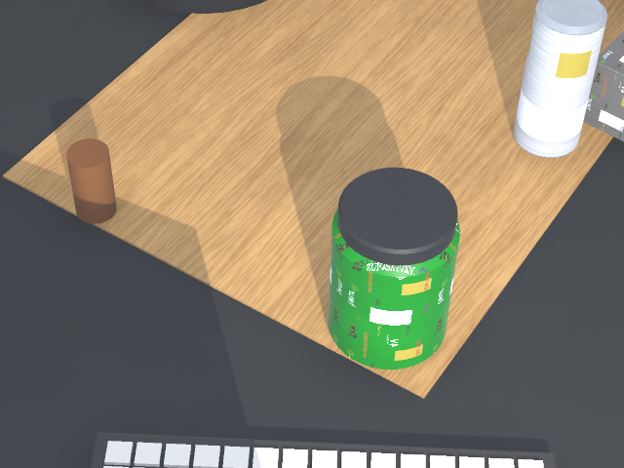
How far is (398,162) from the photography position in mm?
1041

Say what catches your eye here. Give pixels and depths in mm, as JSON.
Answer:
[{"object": "can", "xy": [559, 75], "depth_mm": 979}, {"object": "cylinder", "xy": [92, 180], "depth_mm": 956}]

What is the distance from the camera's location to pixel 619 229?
3.276 ft

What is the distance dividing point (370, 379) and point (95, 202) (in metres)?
0.250

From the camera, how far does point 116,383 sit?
892mm

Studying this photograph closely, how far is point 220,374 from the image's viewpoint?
0.899 meters

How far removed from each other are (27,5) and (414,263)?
53.1cm

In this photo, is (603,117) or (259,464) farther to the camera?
(603,117)

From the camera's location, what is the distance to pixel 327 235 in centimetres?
98.6

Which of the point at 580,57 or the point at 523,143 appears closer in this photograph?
the point at 580,57

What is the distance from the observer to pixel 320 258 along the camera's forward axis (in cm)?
97.0

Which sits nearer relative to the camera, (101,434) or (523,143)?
(101,434)

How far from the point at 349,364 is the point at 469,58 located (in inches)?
13.74

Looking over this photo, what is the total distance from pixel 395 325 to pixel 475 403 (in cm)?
8.4

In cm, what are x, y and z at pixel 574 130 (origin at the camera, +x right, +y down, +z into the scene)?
(20.9, -8.2, 102.7)

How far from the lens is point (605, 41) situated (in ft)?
3.773

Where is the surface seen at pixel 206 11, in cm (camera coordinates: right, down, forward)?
(-9.5, -20.0, 116.5)

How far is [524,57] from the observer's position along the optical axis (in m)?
1.133
